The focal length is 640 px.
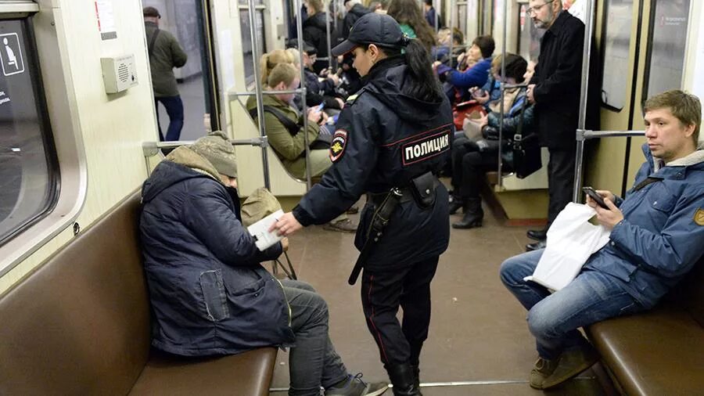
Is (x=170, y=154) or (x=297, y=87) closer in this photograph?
(x=170, y=154)

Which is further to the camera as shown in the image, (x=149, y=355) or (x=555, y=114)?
(x=555, y=114)

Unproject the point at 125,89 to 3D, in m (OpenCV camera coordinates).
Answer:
(-0.93, -0.44, 2.62)

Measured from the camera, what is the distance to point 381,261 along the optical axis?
2.54 metres

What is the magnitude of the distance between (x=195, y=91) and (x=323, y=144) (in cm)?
881

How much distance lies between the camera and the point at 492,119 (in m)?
5.04

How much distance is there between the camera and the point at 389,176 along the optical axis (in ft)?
8.04

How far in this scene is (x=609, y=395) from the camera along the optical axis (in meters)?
2.75

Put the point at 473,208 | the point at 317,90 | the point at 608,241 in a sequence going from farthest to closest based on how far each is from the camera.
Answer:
1. the point at 317,90
2. the point at 473,208
3. the point at 608,241

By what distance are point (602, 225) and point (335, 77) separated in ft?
17.2

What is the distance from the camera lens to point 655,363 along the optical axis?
2.17 metres

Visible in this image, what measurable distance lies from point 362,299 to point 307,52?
5365 mm

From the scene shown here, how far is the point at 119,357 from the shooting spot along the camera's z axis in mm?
2057

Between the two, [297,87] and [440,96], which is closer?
[440,96]

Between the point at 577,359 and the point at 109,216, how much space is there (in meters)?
1.97

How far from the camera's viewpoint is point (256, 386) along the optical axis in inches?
83.4

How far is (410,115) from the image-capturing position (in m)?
2.38

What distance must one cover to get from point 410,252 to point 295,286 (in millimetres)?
548

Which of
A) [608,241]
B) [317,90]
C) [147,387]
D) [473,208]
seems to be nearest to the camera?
[147,387]

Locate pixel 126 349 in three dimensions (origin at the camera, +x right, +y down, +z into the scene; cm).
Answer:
(-75, 50, 212)

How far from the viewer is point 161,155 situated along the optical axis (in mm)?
3035

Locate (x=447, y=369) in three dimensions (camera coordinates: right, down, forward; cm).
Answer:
(46, 81, 305)

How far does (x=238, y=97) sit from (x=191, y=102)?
720 cm
